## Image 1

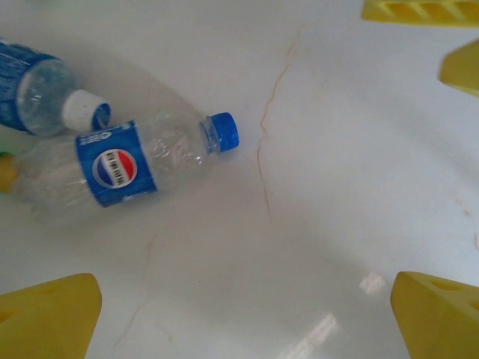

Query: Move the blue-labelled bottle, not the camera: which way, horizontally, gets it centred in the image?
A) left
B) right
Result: B
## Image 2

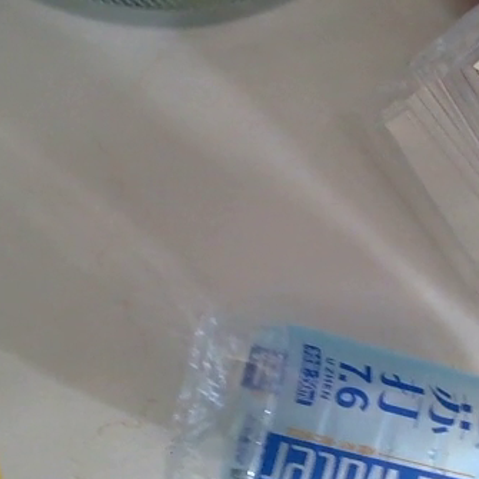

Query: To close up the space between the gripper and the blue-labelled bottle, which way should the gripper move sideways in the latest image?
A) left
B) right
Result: B
